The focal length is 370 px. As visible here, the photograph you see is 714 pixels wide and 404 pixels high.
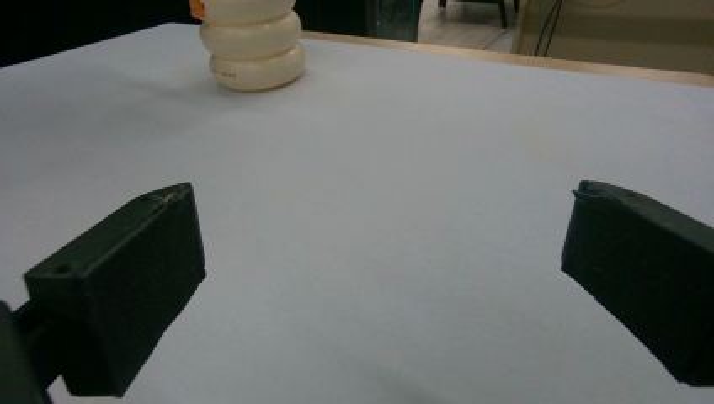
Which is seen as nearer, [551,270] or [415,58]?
[551,270]

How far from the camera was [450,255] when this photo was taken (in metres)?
0.192

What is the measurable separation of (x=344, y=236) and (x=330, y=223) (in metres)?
0.015

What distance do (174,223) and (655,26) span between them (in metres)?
1.581

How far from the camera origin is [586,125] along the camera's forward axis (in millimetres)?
286

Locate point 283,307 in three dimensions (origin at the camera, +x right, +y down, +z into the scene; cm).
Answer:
(-3.4, 5.0, 17.2)

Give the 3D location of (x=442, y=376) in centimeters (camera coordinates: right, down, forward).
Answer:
(3.3, 6.8, 14.2)

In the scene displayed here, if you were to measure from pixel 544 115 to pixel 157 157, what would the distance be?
31.7cm

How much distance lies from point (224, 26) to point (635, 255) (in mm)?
368

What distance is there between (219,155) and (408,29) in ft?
6.695

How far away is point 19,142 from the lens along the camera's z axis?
32.3cm

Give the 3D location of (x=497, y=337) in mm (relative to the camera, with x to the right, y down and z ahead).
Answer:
(60, 57, 154)

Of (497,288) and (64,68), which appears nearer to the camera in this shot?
(497,288)

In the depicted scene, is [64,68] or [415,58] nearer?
[415,58]

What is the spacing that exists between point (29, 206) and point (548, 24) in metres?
1.569

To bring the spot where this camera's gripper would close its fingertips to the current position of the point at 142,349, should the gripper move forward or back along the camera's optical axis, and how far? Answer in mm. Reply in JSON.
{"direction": "back", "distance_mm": 44}

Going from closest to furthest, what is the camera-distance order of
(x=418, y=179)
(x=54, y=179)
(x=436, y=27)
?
(x=418, y=179) < (x=54, y=179) < (x=436, y=27)

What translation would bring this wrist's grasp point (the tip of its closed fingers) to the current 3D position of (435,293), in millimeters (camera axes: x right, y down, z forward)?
(28, 37, 60)

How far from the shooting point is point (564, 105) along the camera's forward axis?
1.034 ft

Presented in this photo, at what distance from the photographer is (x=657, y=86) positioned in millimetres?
332

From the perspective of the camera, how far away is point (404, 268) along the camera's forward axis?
0.610 feet

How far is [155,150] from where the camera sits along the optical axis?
297mm

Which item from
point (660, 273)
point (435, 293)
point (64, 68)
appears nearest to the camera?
point (660, 273)

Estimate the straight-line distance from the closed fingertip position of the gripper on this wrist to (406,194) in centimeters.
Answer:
12.3

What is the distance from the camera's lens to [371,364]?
148mm

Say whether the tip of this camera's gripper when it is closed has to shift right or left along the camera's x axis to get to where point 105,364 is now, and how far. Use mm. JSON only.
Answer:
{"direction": "left", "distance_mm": 50}

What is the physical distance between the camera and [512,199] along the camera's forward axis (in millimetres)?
223
